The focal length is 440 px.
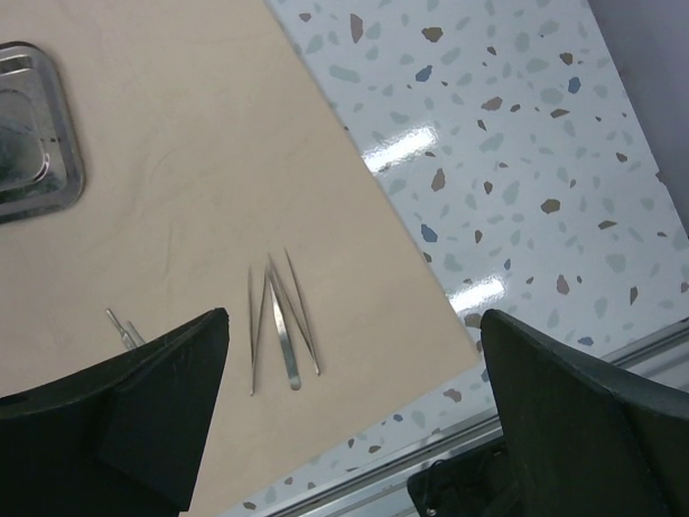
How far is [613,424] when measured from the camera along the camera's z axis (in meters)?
0.07

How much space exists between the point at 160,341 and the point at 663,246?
48.1 centimetres

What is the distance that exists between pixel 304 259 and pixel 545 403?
35.6cm

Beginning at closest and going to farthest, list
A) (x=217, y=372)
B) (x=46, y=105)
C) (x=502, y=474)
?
(x=217, y=372), (x=502, y=474), (x=46, y=105)

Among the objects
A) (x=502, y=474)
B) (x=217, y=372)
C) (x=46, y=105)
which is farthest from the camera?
(x=46, y=105)

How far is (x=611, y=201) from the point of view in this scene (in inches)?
16.69

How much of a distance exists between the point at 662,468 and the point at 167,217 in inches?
17.72

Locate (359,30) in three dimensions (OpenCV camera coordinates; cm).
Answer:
(1.4, -21.9, 42.6)

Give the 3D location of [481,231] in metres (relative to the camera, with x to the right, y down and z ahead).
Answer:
(0.135, -0.027, 0.433)

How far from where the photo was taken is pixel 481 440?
0.45 m

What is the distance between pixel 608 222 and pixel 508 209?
101 millimetres

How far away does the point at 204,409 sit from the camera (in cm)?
12.6

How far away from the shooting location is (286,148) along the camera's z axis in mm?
435

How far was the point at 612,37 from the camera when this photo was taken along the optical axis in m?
0.41

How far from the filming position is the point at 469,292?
1.435ft

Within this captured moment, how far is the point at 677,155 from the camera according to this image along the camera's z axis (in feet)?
1.35

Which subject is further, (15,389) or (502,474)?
(15,389)

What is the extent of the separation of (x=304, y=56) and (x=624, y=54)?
0.31 m

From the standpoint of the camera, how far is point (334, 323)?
0.45 m

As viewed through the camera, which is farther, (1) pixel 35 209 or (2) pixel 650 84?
(1) pixel 35 209

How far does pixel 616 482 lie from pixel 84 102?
0.51 metres

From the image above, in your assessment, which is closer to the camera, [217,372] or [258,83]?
[217,372]

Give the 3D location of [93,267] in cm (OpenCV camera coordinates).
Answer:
(-25.5, 0.9, 45.2)
